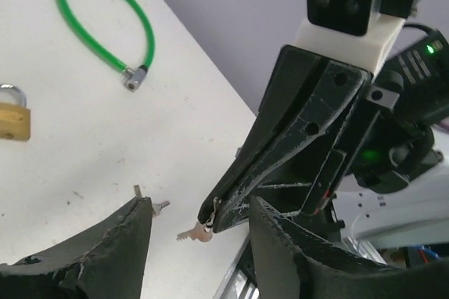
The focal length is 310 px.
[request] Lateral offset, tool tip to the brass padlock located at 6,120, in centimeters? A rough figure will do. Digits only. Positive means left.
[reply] 22
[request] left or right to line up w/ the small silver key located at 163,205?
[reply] left
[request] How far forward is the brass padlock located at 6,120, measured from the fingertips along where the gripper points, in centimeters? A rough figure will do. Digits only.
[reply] 18
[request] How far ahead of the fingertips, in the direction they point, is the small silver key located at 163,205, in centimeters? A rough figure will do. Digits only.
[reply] 16
